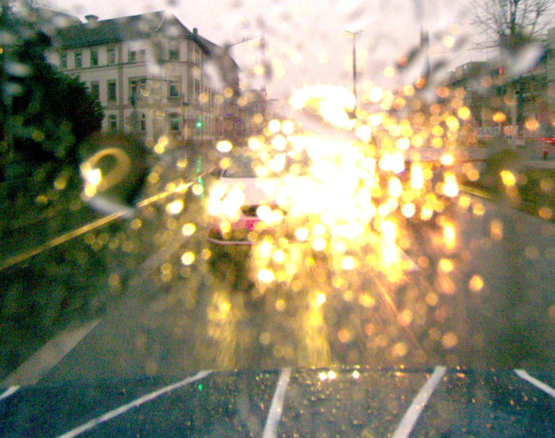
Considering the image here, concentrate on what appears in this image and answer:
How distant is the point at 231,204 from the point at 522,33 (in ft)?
32.6

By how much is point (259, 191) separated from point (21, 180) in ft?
20.2

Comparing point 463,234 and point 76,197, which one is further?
point 76,197

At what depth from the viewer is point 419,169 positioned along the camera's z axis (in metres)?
11.2

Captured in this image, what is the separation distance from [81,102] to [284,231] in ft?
27.4

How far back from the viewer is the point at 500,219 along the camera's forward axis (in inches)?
335

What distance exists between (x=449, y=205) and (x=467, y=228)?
2.84 metres

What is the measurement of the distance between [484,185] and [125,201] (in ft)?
32.6

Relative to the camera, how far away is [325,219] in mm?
6497

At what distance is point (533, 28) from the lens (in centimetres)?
1086

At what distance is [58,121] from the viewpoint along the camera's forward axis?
10.9 meters

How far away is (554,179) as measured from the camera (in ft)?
45.0

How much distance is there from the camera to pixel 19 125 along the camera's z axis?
414 inches

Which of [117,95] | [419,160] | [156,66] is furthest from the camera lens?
[117,95]

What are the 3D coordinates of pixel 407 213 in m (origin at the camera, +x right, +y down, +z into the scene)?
(3.27, -0.18, 11.48)

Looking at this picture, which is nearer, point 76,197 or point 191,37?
point 76,197

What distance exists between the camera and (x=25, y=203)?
26.4 feet

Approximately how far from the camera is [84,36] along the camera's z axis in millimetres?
51686

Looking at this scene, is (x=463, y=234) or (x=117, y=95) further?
(x=117, y=95)

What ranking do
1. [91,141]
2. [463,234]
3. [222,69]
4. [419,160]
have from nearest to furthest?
[463,234] < [419,160] < [91,141] < [222,69]

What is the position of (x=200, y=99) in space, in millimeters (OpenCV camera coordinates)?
(-8612, -13377, 49662)

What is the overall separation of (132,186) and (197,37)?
37824 millimetres

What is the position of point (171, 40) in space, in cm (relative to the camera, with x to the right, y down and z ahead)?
(-1107, -1849, 4499)
